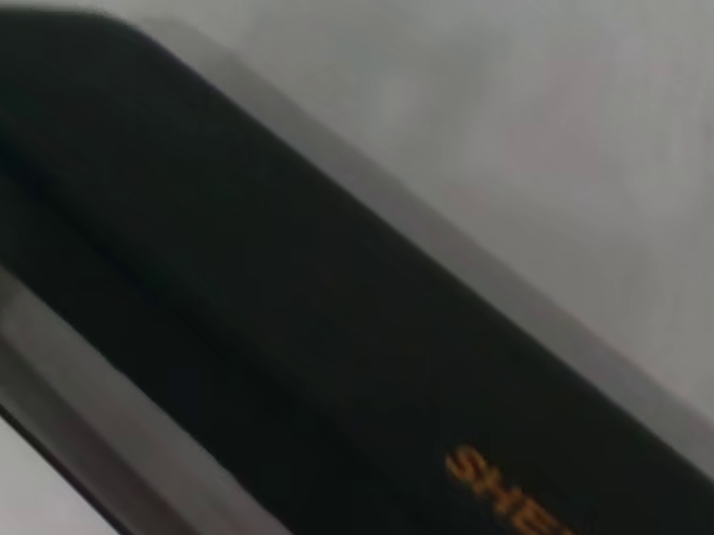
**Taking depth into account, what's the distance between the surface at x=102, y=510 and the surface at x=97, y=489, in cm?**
0.5

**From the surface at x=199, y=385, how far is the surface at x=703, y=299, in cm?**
10.8

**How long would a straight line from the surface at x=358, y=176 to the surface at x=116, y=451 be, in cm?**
8.0

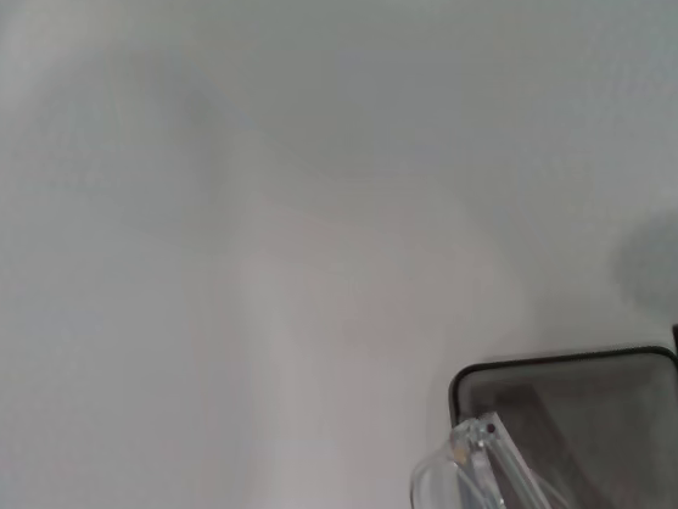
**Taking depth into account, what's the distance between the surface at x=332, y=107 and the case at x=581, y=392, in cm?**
13.1

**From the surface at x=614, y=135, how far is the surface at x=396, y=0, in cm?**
9.4

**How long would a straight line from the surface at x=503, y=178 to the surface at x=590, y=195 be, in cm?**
3.0

